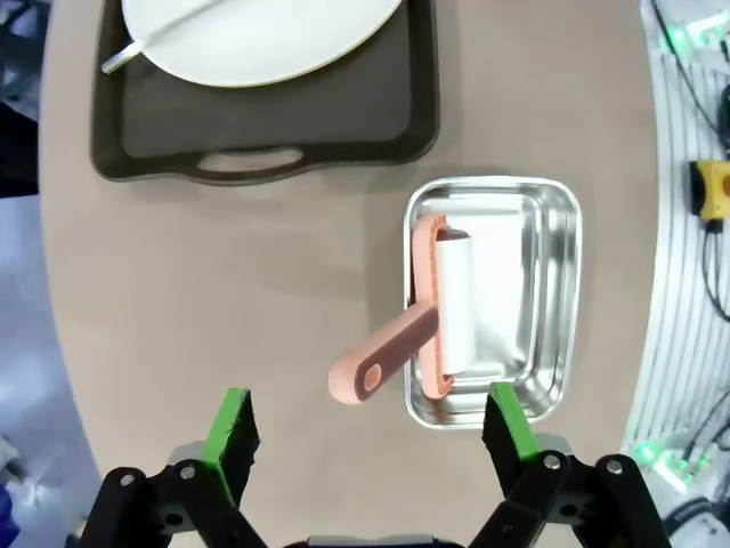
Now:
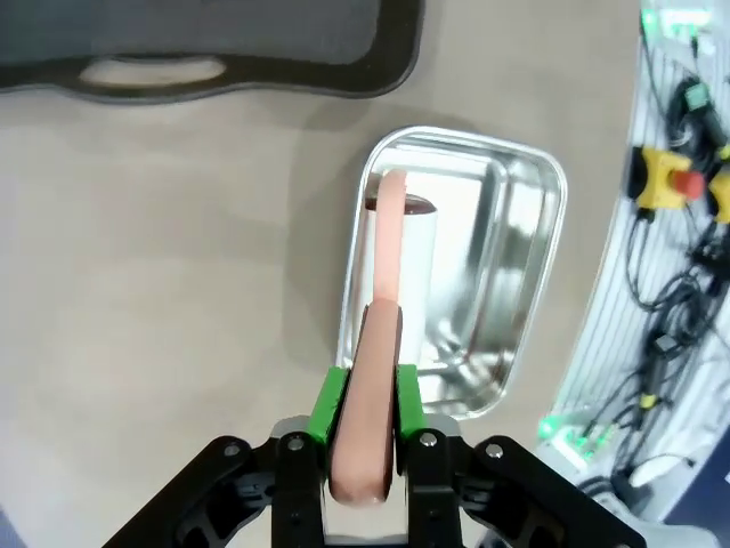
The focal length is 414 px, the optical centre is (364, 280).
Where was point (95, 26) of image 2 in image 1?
[202, 130]
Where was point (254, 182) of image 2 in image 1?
[337, 236]
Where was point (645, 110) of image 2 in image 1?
[693, 125]
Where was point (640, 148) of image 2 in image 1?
[695, 163]
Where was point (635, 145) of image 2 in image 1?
[691, 160]
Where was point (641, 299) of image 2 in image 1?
[727, 313]
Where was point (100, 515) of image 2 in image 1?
hidden
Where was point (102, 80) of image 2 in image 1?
[214, 169]
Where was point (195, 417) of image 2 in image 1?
[300, 431]
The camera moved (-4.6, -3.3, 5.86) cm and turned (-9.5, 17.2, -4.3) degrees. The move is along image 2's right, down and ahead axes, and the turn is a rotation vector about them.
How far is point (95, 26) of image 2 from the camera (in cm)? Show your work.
Match in image 1: (202, 130)
Lens distortion: too large to triangulate
Depth ≈ 17.1 cm
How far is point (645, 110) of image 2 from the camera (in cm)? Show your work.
Match in image 1: (693, 125)
Lens distortion: too large to triangulate
Depth ≈ 45.5 cm
